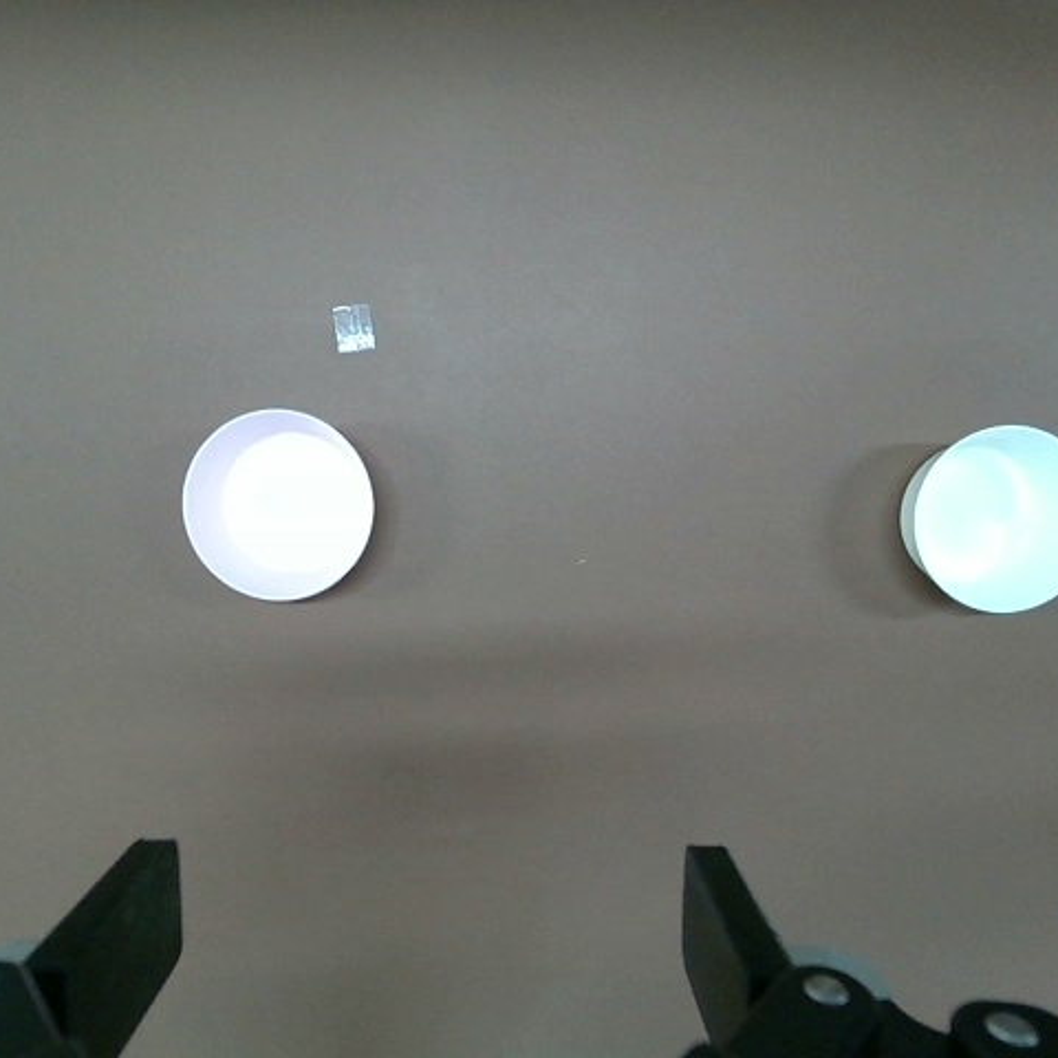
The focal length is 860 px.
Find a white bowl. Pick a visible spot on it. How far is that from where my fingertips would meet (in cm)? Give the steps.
Where the fingertips would meet: pixel (436, 861), depth ≈ 16.4 cm
White bowl: pixel (278, 501), depth ≈ 57.3 cm
Forward = object depth - fingertip depth = 57.3 - 16.4 = 40.9 cm
Right of the fingertips ≈ -13.1 cm
Down from the fingertips ≈ -8.7 cm
Distance = √(forward² + right² + down²) = √(40.9² + (-13.1)² + (-8.7)²) = 43.8 cm
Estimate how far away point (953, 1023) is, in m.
0.099
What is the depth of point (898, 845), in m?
0.603
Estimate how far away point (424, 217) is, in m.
0.555
